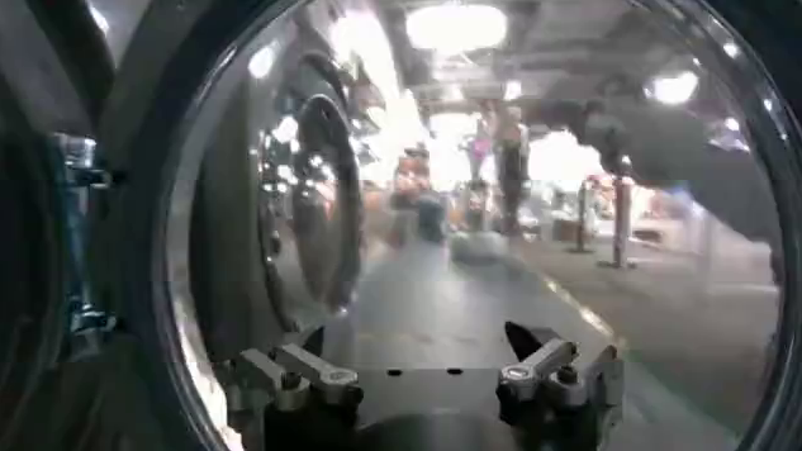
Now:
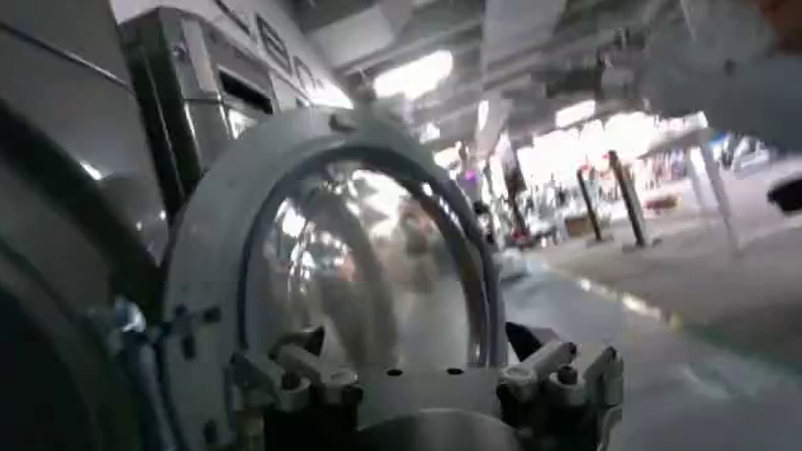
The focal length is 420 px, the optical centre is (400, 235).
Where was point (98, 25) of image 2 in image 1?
out of view
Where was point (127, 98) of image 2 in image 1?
out of view
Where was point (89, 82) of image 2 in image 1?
out of view
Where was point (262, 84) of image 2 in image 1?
out of view
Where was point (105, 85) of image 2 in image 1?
out of view
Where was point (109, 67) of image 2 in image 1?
out of view
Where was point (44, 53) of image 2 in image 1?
out of view
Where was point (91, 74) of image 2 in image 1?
out of view
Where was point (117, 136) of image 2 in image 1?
out of view
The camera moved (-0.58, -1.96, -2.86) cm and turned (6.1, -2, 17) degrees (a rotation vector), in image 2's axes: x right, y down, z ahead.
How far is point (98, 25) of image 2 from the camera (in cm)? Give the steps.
Same point in image 1: out of view, so can't triangulate
Estimated depth ≈ 41.7 cm
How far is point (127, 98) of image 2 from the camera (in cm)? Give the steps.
Same point in image 1: out of view, so can't triangulate
Estimated depth ≈ 44.1 cm
